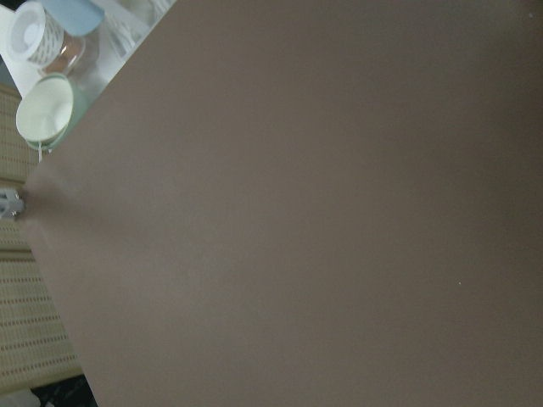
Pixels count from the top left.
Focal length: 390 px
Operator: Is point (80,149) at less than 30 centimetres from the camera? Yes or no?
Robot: No
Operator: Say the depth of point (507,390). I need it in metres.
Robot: 0.292 metres
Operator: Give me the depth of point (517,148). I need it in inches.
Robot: 12.1 inches
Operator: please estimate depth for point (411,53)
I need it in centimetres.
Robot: 35.4 centimetres
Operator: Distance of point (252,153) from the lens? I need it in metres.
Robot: 0.416 metres
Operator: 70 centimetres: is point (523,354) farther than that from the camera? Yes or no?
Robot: No
